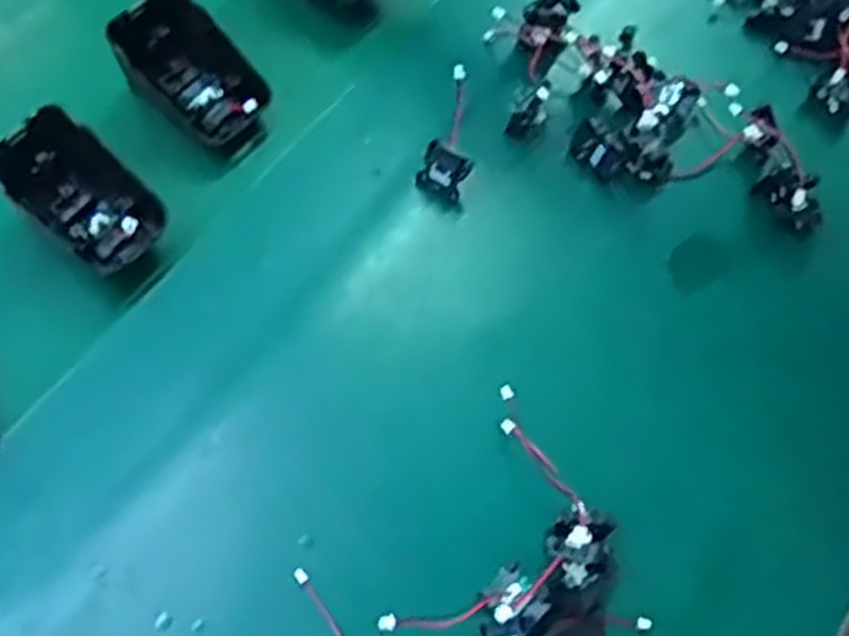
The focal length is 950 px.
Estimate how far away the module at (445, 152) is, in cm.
42.1
